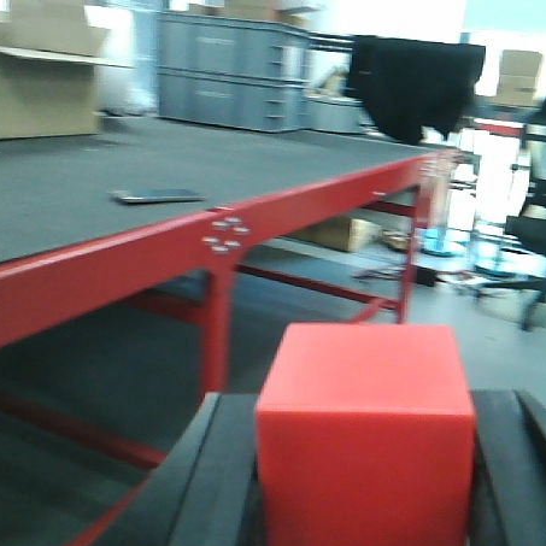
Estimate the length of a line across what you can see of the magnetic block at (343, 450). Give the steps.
Actual size ≈ 3.4 cm
Endpoints: (258, 450), (471, 450)
Size in the image = 471 − 258 = 213 px
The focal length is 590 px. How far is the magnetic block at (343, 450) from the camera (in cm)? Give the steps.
Depth = focal length × actual size / size in the image = 590 × 3.4 / 213 = 9.4 cm
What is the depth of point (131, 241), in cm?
98.9
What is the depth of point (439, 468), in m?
0.097
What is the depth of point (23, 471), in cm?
162.5
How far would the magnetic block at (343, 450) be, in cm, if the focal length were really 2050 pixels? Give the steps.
Depth = focal length × actual size / size in the image = 2050 × 3.4 / 213 = 32.7 cm
